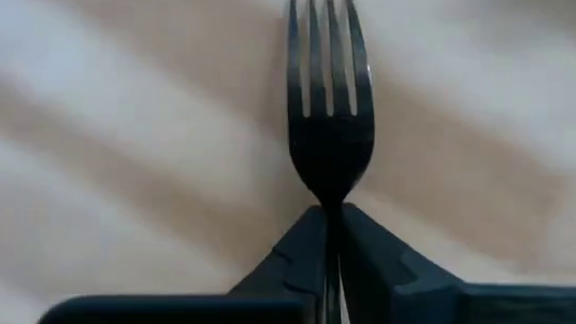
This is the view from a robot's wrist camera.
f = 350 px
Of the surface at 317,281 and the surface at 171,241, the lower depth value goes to the surface at 317,281.
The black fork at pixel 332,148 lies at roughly 3.9 inches from the camera.
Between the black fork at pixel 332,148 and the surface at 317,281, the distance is 1.7 inches.
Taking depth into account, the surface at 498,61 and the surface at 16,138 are 6.0 inches apart.
